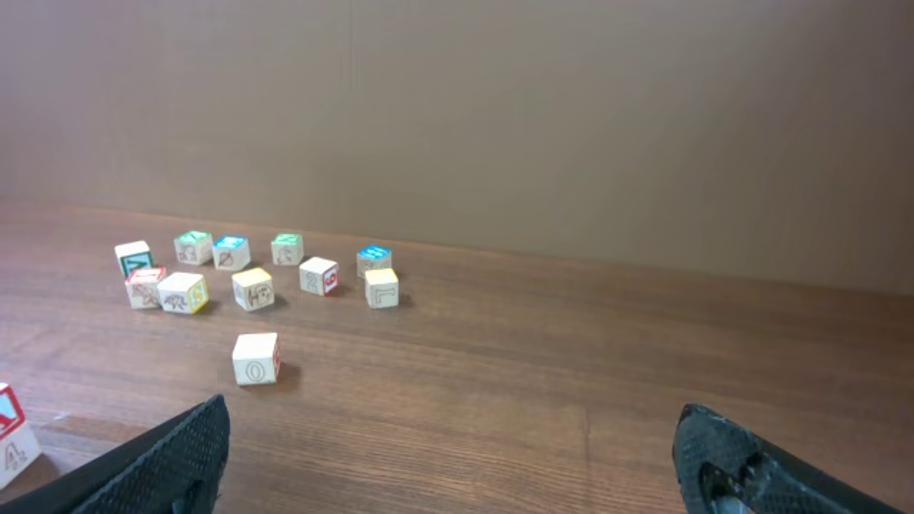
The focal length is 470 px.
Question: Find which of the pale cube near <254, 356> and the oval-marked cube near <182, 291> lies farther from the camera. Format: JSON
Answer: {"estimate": "oval-marked cube"}

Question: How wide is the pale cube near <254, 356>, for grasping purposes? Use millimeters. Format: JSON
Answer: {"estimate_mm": 34}

